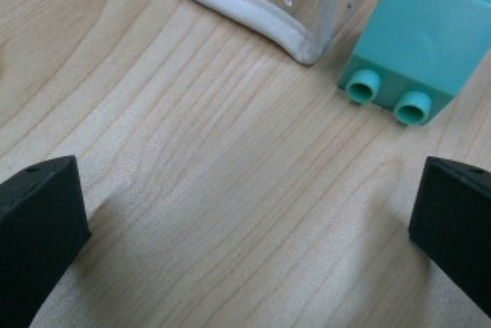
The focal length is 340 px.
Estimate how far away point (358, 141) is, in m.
0.106
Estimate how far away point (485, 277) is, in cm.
6.5
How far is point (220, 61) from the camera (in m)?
0.117
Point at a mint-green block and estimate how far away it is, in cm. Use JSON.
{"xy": [430, 34], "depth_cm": 9.1}
